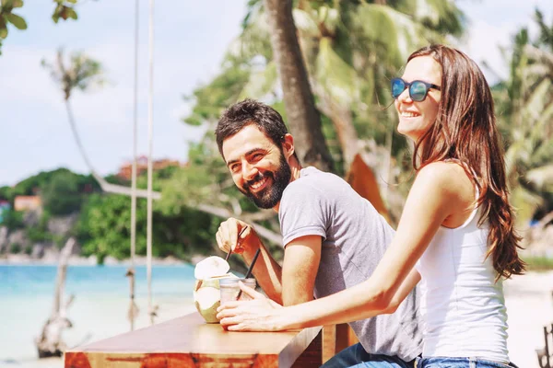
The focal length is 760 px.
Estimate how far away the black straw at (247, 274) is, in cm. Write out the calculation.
Endpoints: (259, 248), (239, 299)
True span ≈ 14.6 cm
Apparent span = √((259 - 239)² + (299 - 248)²) = 55 px
Distance from the camera = focal length · true span / apparent span = 760 · 14.6 / 55 = 201.7 cm
